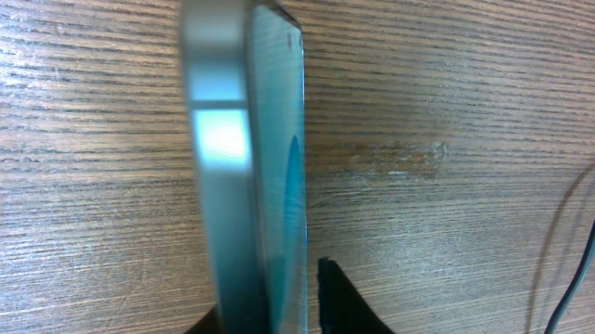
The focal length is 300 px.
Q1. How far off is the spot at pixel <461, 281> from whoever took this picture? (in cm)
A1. Around 16.1cm.

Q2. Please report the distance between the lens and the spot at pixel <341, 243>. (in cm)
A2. The depth is 12.9cm.

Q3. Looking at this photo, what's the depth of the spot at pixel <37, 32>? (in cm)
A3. Around 7.7cm.

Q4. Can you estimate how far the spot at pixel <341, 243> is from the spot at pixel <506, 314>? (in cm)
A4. Roughly 13.8cm.

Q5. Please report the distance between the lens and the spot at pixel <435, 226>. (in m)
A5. It's about 0.141m away.

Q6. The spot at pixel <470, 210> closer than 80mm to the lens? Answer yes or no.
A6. no

